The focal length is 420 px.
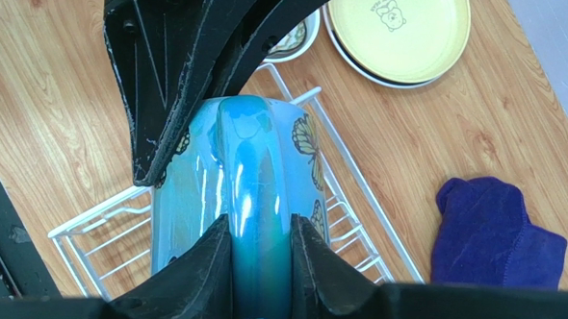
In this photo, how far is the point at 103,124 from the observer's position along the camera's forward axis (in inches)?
17.49

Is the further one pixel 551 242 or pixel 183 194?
pixel 551 242

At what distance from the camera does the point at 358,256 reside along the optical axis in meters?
0.51

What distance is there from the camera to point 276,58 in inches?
18.08

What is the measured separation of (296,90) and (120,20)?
0.34m

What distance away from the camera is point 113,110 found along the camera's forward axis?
1.473 feet

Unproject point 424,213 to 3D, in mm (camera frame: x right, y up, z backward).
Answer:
(179, -70, -542)

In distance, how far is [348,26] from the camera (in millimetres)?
533

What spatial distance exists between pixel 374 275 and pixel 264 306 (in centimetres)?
41.7

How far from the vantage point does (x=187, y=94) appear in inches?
6.61

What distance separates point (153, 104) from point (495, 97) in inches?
21.74

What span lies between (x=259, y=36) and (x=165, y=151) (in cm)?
6.3

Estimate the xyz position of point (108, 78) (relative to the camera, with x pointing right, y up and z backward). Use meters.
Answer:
(-0.196, 0.090, -0.453)

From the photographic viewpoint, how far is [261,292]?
12.1 centimetres

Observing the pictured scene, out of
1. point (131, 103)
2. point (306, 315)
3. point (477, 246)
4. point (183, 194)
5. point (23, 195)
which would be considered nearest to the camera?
point (306, 315)

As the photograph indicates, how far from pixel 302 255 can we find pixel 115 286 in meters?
0.39

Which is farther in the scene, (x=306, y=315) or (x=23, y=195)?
(x=23, y=195)

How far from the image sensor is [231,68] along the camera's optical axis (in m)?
0.18

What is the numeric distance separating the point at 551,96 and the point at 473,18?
165mm

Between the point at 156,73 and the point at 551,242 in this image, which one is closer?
the point at 156,73

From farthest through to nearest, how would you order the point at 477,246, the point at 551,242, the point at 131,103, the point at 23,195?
the point at 551,242
the point at 477,246
the point at 23,195
the point at 131,103

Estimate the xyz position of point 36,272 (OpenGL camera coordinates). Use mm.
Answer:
(-261, -119, -416)

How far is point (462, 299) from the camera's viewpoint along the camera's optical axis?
1.36 inches
